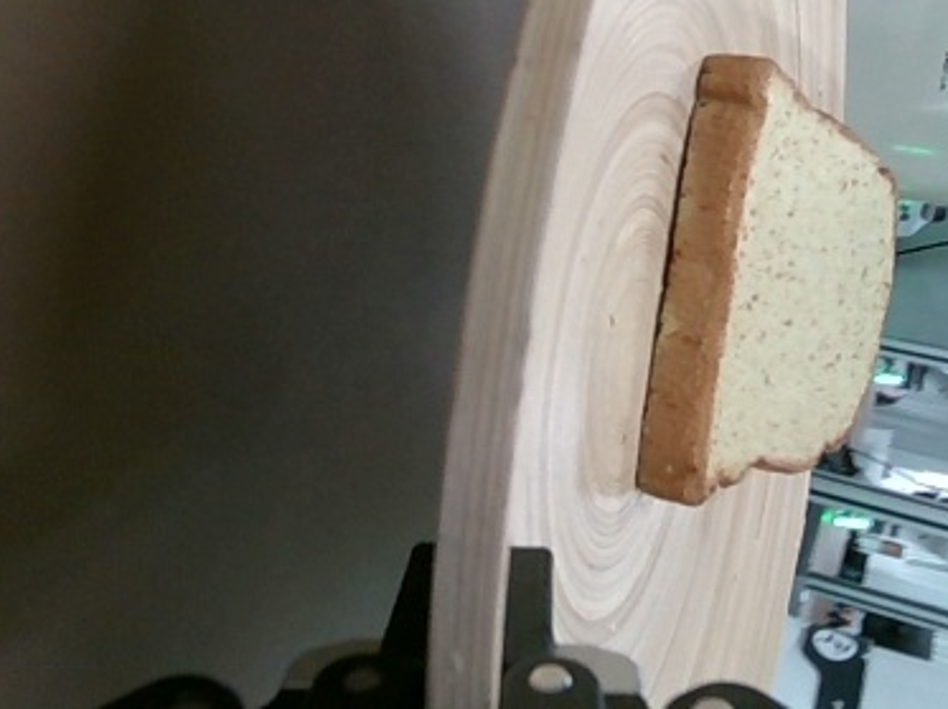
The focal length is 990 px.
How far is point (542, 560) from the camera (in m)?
0.155
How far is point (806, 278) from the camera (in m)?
0.288
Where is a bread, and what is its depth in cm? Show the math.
Location: (778, 273)
Endpoints: (748, 467), (806, 103)
Size in pixels = √((806 - 748)² + (467 - 103)²) = 369 px
Actual size ≈ 10.3 cm
Distance = focal length · actual size / size in pixels = 990 · 10.3 / 369 = 27.6 cm
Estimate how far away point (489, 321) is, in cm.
10.5
